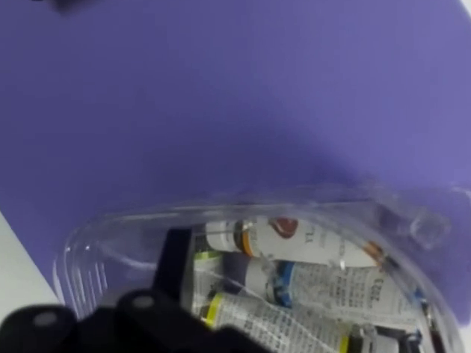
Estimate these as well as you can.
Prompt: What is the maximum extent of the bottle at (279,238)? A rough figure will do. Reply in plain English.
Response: Measured along its longest side, the bottle at (279,238) is about 0.07 m.

